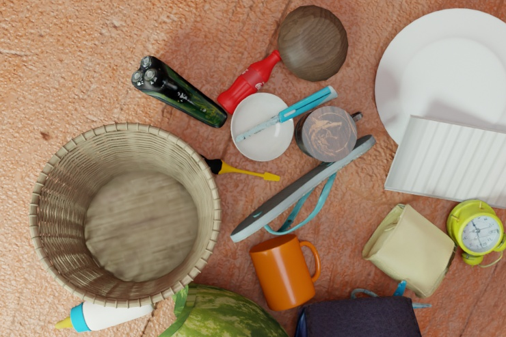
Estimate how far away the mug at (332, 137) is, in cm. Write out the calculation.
Opposite edges: (294, 134), (357, 134)
Physical span ≈ 9.5 cm
Span in the image = 357 − 294 = 63 px
Focal length ≈ 630 px
Depth = focal length × physical span ÷ span in the image = 630 × 9.5 ÷ 63 = 95.0 cm
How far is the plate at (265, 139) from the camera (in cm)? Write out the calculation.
Opposite edges: (262, 92), (262, 161)
Physical span ≈ 10.6 cm
Span in the image = 161 − 92 = 69 px
Depth = focal length × physical span ÷ span in the image = 630 × 10.6 ÷ 69 = 96.8 cm
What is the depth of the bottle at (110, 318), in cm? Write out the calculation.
Opposite edges: (56, 323), (151, 312)
Physical span ≈ 14.4 cm
Span in the image = √((151 − 56)² + (323 − 312)²) = 96 px
Depth = focal length × physical span ÷ span in the image = 630 × 14.4 ÷ 96 = 94.5 cm
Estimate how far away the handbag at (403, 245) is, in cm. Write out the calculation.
Opposite edges: (378, 225), (446, 274)
Physical span ≈ 13.3 cm
Span in the image = √((446 − 378)² + (274 − 225)²) = 84 px
Depth = focal length × physical span ÷ span in the image = 630 × 13.3 ÷ 84 = 99.8 cm
